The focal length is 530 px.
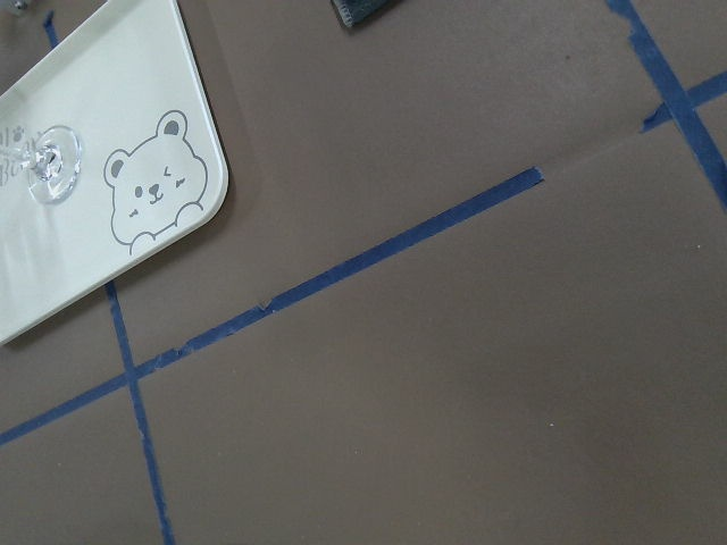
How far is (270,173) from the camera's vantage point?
0.361m

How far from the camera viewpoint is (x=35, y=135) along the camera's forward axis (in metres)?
0.477

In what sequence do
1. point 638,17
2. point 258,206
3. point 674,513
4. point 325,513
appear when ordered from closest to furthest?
point 674,513 < point 638,17 < point 325,513 < point 258,206

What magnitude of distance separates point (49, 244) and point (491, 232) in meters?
0.379

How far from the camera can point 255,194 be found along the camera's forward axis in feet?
1.199

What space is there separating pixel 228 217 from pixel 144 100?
0.442ft

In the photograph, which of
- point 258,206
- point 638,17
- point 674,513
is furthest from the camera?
point 258,206

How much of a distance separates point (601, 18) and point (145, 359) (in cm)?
37.1

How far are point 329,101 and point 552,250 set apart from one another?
6.80 inches

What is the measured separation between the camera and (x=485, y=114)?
11.82 inches

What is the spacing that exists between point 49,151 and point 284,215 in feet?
0.847

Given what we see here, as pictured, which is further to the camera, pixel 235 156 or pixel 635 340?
pixel 235 156

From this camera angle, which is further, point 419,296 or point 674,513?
point 419,296

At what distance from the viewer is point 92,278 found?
424mm

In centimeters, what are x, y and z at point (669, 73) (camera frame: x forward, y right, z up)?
(26.2, 15.2, 9.9)

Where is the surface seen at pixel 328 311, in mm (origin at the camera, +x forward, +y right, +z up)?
(331, -23, -26)

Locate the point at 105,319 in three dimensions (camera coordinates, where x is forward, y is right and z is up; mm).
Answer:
(418, -207, -39)

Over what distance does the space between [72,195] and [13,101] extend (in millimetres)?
133

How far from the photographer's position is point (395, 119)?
325mm

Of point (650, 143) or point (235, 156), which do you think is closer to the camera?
point (650, 143)

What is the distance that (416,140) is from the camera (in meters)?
0.317

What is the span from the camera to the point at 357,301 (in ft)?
1.061

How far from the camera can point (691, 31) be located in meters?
0.259
